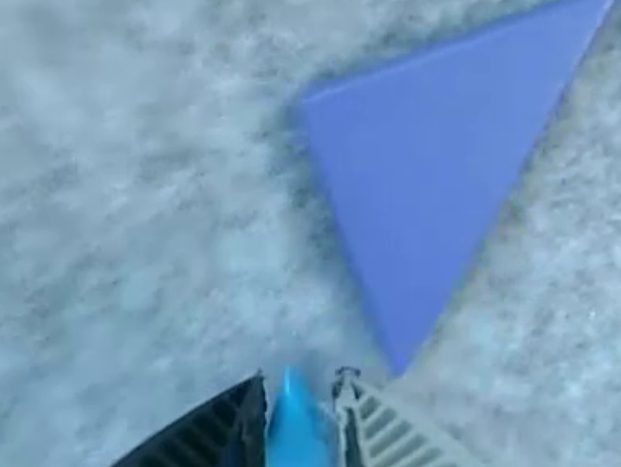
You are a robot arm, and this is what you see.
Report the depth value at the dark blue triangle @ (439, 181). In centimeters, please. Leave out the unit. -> 10.6
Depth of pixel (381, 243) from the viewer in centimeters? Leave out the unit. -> 11.0
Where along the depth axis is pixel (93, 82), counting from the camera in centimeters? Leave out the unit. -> 11.0
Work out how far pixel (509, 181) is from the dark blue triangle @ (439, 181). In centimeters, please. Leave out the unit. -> 1.0
